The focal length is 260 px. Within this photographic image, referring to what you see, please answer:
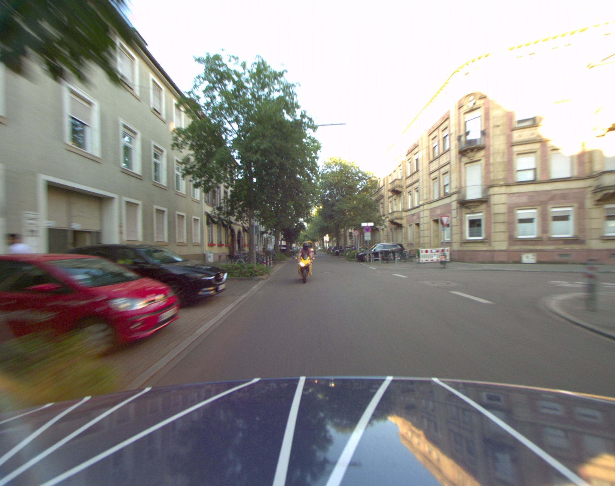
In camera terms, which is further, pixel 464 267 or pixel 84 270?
pixel 464 267

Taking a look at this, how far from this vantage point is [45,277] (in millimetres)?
3708

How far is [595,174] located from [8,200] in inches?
1046

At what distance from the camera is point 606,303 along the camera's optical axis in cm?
689

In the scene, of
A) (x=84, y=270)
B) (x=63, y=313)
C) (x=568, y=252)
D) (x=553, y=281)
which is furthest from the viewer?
(x=568, y=252)

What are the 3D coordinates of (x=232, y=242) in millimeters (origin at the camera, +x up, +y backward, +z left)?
(54, -31051, 9090)

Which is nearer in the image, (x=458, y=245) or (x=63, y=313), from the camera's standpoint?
(x=63, y=313)

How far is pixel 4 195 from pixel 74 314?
7111mm

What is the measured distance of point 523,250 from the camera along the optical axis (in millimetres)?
16547

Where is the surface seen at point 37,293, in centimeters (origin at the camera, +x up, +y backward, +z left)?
(-85, -426, 458)

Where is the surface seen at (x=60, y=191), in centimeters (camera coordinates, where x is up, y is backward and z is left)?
(192, -960, 935)

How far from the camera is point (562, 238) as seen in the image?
16.1m

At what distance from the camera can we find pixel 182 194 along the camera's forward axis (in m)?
17.9

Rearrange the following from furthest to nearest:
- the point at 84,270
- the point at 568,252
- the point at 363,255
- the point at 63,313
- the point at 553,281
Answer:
the point at 363,255 > the point at 568,252 > the point at 553,281 > the point at 84,270 > the point at 63,313

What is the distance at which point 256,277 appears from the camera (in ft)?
39.1

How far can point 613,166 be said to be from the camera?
49.6 feet

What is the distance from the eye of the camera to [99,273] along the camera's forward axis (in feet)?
15.6

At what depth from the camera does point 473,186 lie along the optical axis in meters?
18.1

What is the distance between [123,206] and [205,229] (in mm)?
9717

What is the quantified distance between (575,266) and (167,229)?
24.7m

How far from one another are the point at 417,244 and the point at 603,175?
1372cm

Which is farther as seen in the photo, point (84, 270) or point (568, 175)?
point (568, 175)

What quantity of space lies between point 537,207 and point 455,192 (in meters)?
4.68
